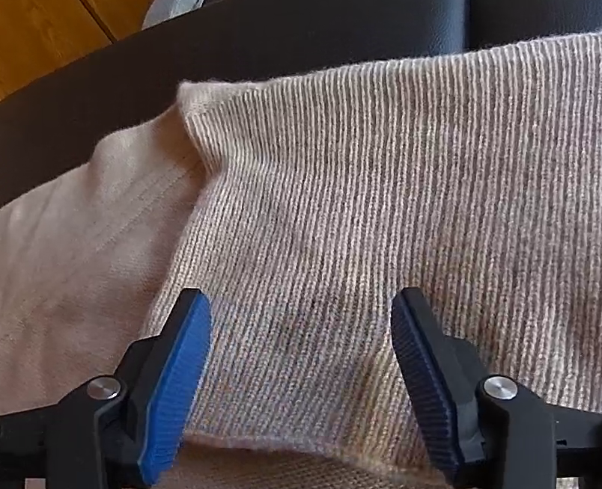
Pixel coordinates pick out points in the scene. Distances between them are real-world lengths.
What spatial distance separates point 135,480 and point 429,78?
0.164m

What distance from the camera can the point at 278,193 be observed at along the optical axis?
17.9 cm

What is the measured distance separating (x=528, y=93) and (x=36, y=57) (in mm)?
1061

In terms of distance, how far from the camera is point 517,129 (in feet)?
0.466

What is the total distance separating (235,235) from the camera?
17.5 centimetres

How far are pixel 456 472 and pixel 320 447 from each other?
0.062 meters

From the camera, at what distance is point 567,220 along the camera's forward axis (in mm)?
119

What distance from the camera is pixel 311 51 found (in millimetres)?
274

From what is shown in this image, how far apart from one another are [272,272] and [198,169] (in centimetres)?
9.4

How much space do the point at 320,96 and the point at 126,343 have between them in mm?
134

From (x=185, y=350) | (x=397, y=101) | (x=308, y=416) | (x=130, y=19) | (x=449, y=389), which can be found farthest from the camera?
(x=130, y=19)

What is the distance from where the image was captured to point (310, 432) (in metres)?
0.124

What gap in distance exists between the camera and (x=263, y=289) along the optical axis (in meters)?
0.157

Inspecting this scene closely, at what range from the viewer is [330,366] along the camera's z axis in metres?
0.134

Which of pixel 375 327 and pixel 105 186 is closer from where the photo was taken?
pixel 375 327

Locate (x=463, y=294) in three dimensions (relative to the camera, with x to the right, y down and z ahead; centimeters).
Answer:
(4.6, 1.5, 12.6)

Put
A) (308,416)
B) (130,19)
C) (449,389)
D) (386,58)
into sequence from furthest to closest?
(130,19)
(386,58)
(308,416)
(449,389)

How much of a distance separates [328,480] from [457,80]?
0.475ft

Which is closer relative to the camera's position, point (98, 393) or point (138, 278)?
point (98, 393)

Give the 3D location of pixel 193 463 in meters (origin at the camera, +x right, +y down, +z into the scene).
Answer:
(-0.034, 0.072, 0.135)

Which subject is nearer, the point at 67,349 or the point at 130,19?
the point at 67,349

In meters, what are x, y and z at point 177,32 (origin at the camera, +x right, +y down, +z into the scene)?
(-0.120, -0.203, 0.401)

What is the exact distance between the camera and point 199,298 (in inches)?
4.58
